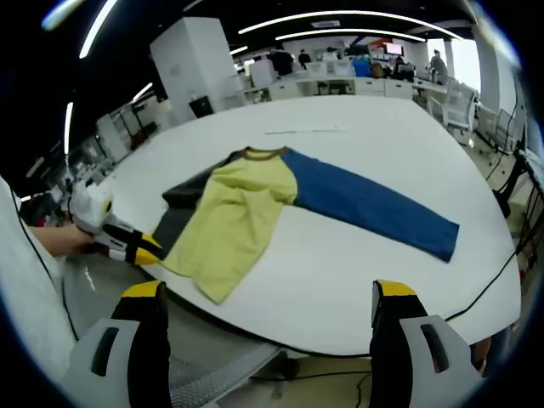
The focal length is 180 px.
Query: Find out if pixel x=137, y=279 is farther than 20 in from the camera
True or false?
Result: false
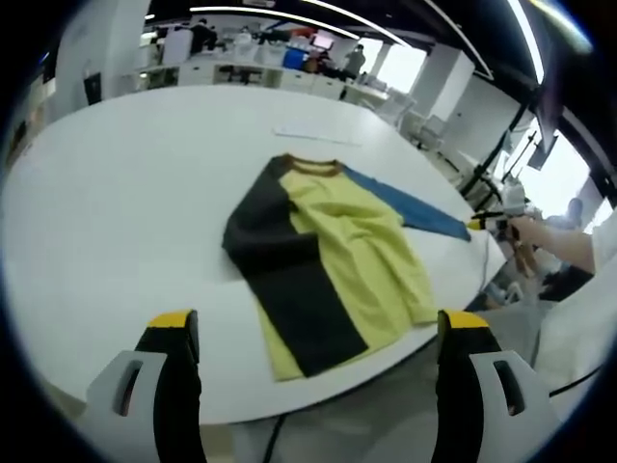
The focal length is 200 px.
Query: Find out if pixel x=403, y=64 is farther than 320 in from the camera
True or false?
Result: false
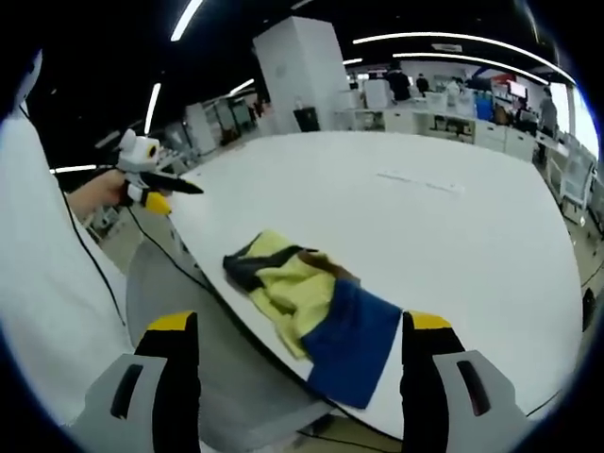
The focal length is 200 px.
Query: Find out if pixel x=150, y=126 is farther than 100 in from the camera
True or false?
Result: true
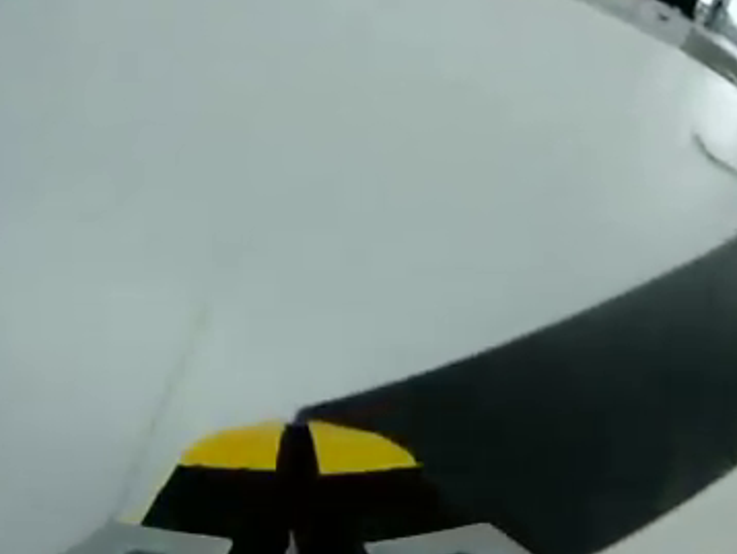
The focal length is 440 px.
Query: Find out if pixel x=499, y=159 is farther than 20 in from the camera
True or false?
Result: false
